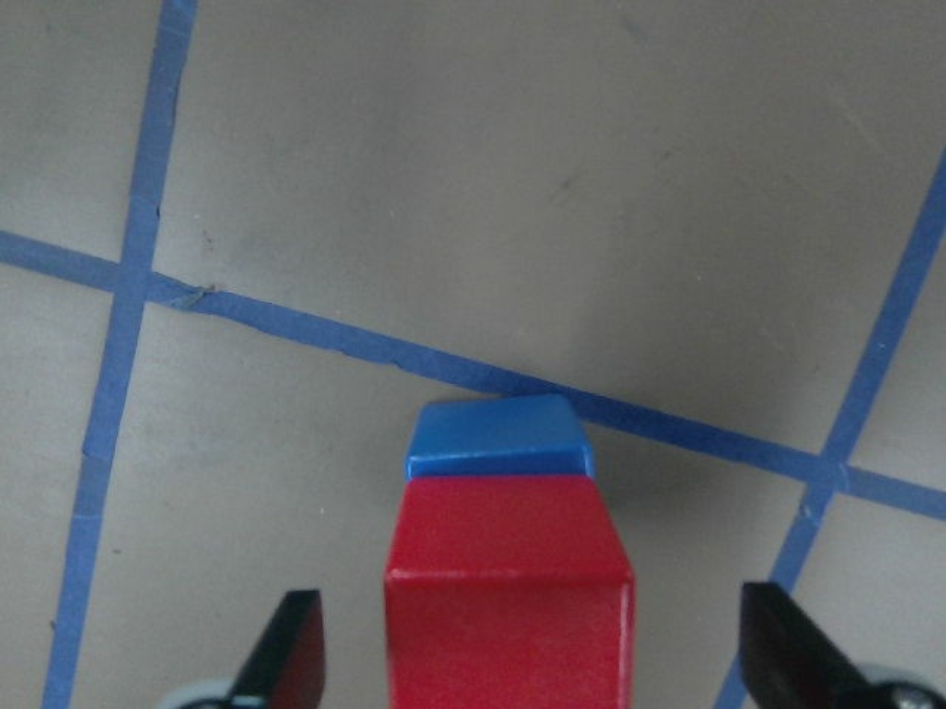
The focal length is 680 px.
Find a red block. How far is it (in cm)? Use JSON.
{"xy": [510, 590], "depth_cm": 13.5}
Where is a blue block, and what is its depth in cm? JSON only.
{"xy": [498, 440], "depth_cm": 18.7}
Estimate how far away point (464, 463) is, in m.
0.18
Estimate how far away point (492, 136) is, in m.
0.21
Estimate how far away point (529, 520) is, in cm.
15.5
